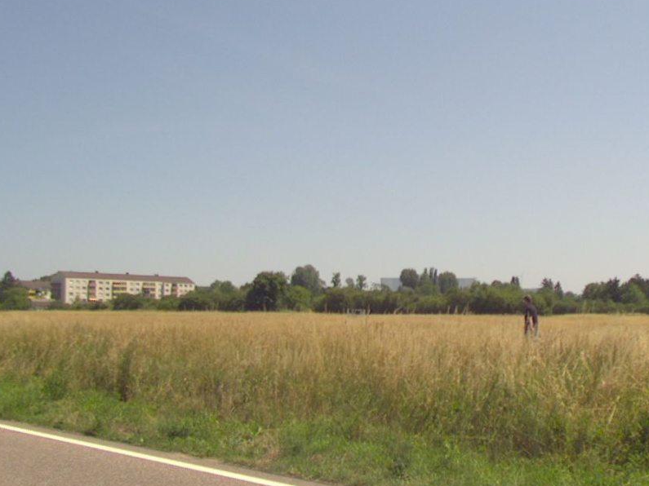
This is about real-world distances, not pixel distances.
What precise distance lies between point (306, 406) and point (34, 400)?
381cm

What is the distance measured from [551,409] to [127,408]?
19.4 feet

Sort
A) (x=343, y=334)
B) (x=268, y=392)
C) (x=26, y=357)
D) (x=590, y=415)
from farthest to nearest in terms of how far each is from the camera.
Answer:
(x=26, y=357)
(x=343, y=334)
(x=268, y=392)
(x=590, y=415)

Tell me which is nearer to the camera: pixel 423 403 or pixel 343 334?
pixel 423 403

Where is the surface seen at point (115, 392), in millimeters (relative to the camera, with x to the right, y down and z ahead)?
(-3011, 2124, 11918)

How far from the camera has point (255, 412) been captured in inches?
374

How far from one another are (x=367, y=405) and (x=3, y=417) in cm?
500

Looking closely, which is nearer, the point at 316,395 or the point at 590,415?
the point at 590,415

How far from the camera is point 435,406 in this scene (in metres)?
8.30

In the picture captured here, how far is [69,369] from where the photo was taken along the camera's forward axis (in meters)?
13.4

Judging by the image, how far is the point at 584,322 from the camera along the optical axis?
11.7 metres

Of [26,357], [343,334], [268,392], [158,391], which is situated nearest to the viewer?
[268,392]

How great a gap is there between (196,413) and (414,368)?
108 inches

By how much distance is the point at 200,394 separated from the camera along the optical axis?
1079 centimetres

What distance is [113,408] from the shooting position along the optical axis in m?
10.8

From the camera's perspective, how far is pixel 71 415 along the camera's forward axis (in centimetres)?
1075

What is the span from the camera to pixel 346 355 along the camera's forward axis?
1193cm

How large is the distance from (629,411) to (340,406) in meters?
3.35

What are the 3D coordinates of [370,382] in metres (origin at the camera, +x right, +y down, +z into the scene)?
(0.55, 1.61, 9.58)

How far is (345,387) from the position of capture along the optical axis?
9699 mm

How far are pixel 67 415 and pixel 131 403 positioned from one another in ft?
2.80

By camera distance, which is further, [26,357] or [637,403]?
[26,357]

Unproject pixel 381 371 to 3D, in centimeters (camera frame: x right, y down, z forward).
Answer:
(72, 155, 994)
